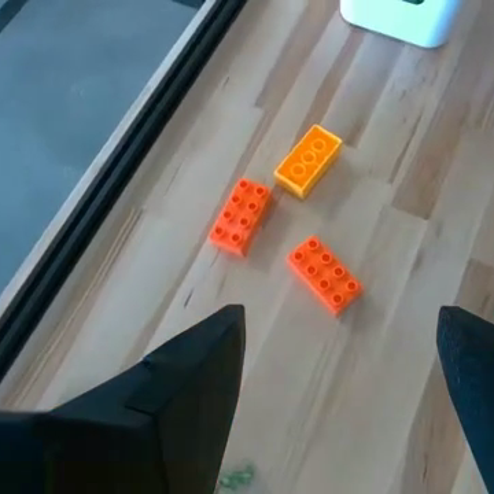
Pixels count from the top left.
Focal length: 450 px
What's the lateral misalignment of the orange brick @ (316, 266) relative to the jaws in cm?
left 0.5 cm
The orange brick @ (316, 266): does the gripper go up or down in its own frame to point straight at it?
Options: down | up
down
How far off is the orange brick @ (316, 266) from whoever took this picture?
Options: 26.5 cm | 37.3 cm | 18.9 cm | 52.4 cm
37.3 cm
